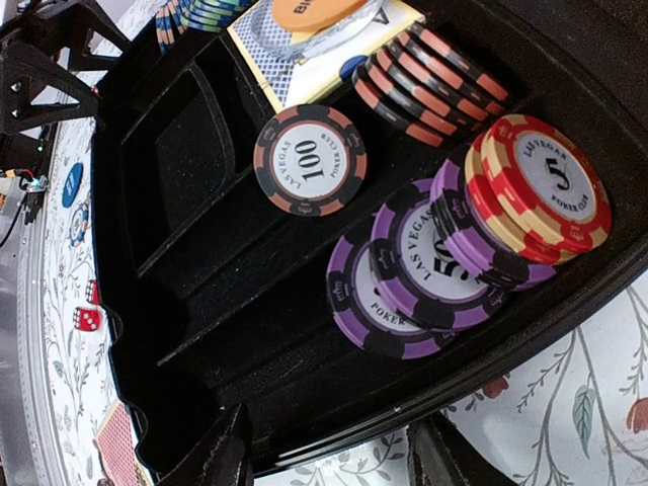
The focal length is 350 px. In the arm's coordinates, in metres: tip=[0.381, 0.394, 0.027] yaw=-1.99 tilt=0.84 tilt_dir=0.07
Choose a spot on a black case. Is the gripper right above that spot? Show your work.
Black case: pixel (213, 286)
Spot straight below the gripper: (336, 414)
Error right in the image ≈ -0.052 m
Error up in the image ≈ 0.045 m
Image right, in the arm's axes = (cos(yaw), sin(yaw)) = (cos(-1.99), sin(-1.99)) = (-0.407, -0.913)
Image up, in the arm's axes = (-sin(yaw), cos(yaw)) = (0.913, -0.407)
Move = error right * image right + error up * image up = -0.052 * (-0.407, -0.913) + 0.045 * (0.913, -0.407) = (0.062, 0.029) m
Goal = tip + move = (0.381, 0.394) + (0.062, 0.029) = (0.443, 0.423) m
Length of the move = sqrt(0.062^2 + 0.029^2) = 0.068 m
Lined up (within 0.02 m)? 0.068 >= 0.02, so no
